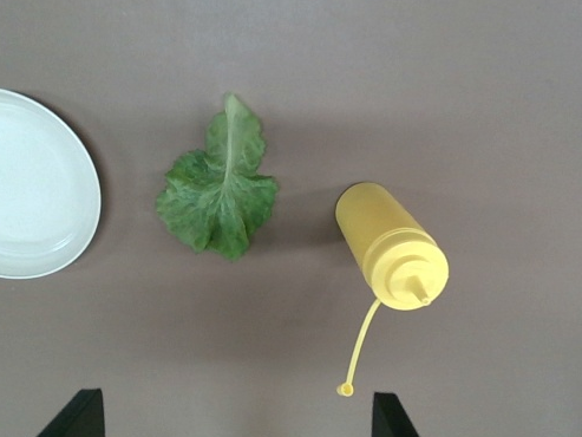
Depth-wise, point [347, 196] or point [374, 387]: which comes first?
[a] point [374, 387] [b] point [347, 196]
Answer:
b
Is the distance from the camera to point [201, 328] smaller than the distance from the camera to point [393, 295]?
[a] No [b] Yes
Answer:
a
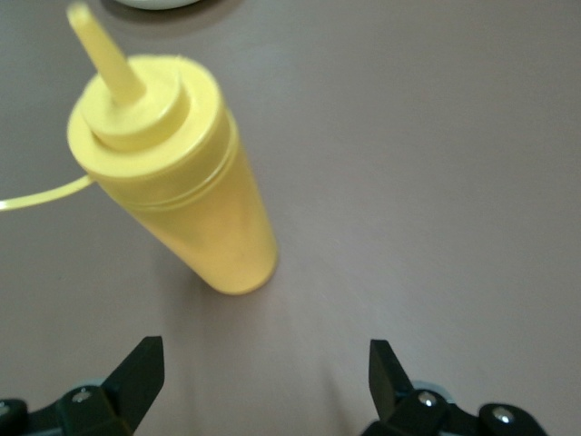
Depth-wise, point [355, 150] or point [181, 85]: which comes first?
[a] point [181, 85] [b] point [355, 150]
Answer:
a
Is the distance from the camera to point [402, 224] smaller than the distance from the camera to point [384, 109]?
[a] Yes [b] No
Answer:
a
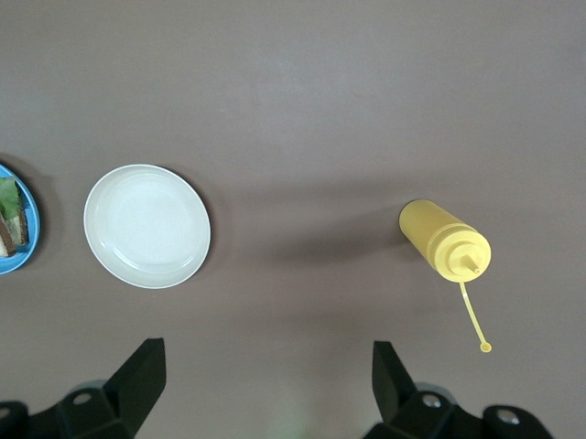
Is the distance from the camera to point [84, 244] smaller than the distance from the camera to point [455, 101]?
[a] No [b] Yes
Answer:
a
